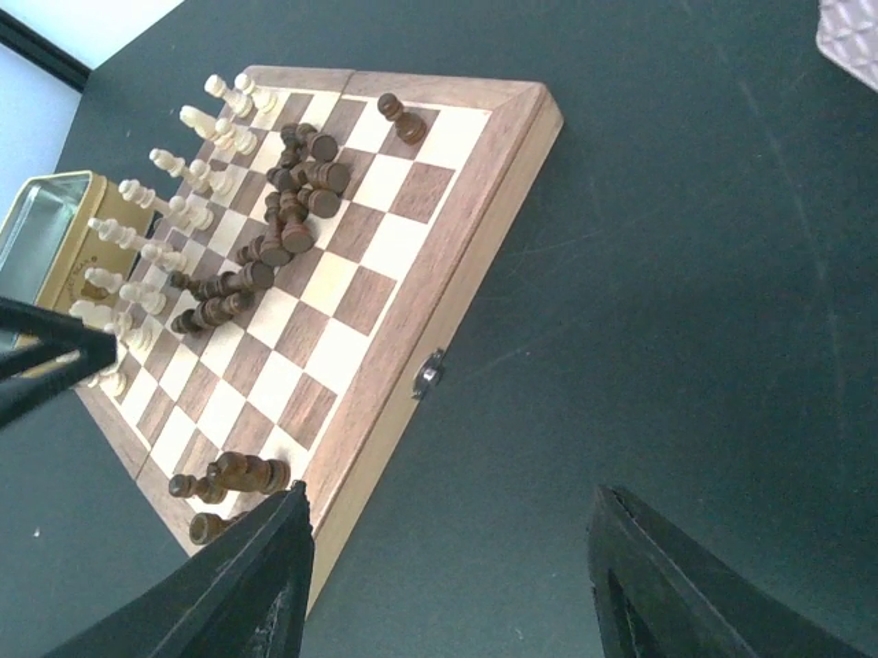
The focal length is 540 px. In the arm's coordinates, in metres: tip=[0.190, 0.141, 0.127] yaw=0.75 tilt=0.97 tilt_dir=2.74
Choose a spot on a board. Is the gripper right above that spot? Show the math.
Board: at (299, 383)
Where the gripper would land: (624, 535)
Gap right in the image ≈ -0.146 m
Gap up in the image ≈ 0.076 m
Image right, in the arm's axes = (cos(yaw), sin(yaw)) = (cos(0.75), sin(0.75)) = (0.732, 0.682)
Image up, in the arm's axes = (-sin(yaw), cos(yaw)) = (-0.682, 0.732)
Move = gap right × image right + gap up × image up = -0.146 × (0.732, 0.682) + 0.076 × (-0.682, 0.732) = (-0.159, -0.044) m
New position = tip + move = (0.190, 0.141) + (-0.159, -0.044) = (0.031, 0.097) m
Distance to move = √((-0.159)² + (-0.044)²) = 0.165 m
Lined up (within 0.02 m)? 0.165 ≥ 0.02, so no
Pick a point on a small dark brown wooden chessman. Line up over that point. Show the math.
Small dark brown wooden chessman: at (409, 126)
Where the gripper would land: (624, 535)
Gap right in the image ≈ -0.073 m
Gap up in the image ≈ 0.198 m
Image right, in the arm's axes = (cos(yaw), sin(yaw)) = (cos(0.75), sin(0.75)) = (0.732, 0.682)
Image up, in the arm's axes = (-sin(yaw), cos(yaw)) = (-0.682, 0.732)
Move = gap right × image right + gap up × image up = -0.073 × (0.732, 0.682) + 0.198 × (-0.682, 0.732) = (-0.188, 0.095) m
New position = tip + move = (0.190, 0.141) + (-0.188, 0.095) = (0.002, 0.236) m
Distance to move = √((-0.188)² + 0.095²) = 0.211 m
Lined up already (within 0.02 m)? 0.211 ≥ 0.02, so no
